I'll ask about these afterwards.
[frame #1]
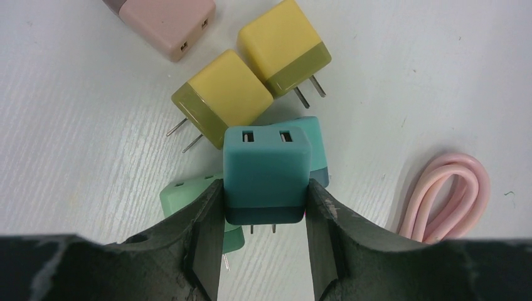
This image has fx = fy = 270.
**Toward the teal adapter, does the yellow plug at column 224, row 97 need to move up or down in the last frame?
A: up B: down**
B

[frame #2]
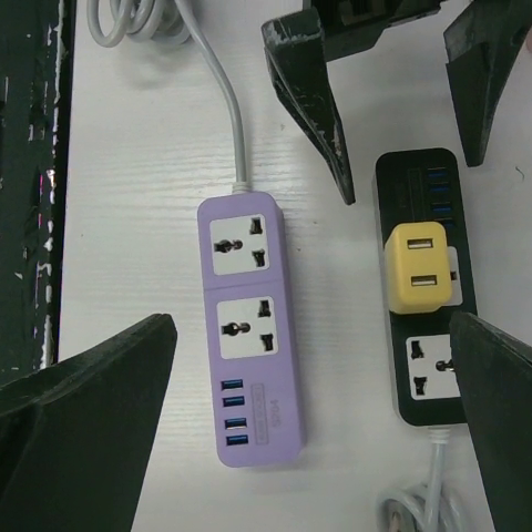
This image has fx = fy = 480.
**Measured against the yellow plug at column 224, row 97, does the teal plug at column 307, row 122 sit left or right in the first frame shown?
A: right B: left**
A

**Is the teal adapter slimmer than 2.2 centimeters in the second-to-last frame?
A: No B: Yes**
A

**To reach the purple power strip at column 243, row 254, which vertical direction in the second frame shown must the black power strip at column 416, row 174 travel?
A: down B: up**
A

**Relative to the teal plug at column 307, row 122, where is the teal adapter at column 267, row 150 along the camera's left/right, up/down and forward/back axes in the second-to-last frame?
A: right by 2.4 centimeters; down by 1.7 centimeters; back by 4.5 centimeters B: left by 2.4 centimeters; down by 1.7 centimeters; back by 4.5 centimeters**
B

